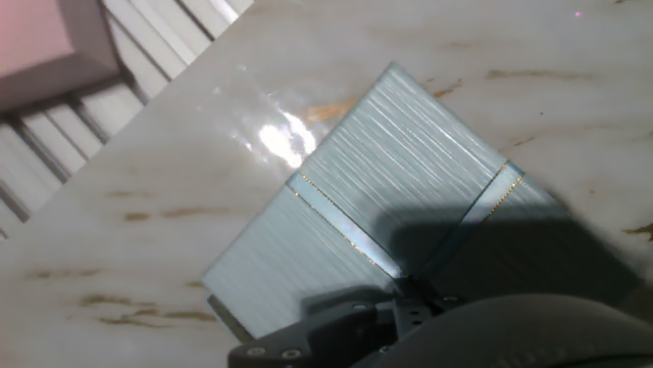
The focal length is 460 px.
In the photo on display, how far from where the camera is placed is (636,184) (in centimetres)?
36.8

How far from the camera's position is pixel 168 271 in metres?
0.37

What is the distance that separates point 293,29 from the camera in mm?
363

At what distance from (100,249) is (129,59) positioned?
5.99 inches

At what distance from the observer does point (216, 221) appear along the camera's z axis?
368 millimetres

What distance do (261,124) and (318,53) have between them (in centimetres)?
7.1

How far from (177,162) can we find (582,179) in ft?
1.05

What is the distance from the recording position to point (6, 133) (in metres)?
0.37

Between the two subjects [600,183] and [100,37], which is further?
[600,183]

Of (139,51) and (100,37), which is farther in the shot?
(139,51)

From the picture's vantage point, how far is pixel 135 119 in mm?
366

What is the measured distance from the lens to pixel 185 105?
0.36 metres

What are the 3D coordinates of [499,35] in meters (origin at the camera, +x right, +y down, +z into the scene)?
(0.131, -0.118, 0.364)

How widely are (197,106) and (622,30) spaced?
1.117 feet

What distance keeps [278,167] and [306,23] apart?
0.12m

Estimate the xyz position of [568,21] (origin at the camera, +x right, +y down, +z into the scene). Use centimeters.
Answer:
(18.5, -12.8, 36.3)

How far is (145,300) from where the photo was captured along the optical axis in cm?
37.0

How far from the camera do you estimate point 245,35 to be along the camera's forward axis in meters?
0.36

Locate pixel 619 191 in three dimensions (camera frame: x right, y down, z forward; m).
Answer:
(0.228, 0.005, 0.368)

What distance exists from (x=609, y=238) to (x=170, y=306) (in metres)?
0.35
